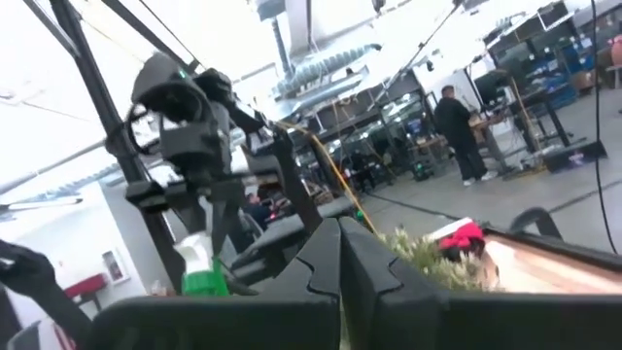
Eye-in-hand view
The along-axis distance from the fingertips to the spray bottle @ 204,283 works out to one hundred thirty-seven millimetres.
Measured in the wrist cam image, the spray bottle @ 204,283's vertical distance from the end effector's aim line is one hundred thirty-five millimetres down.
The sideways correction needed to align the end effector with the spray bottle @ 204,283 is one hundred five millimetres left.
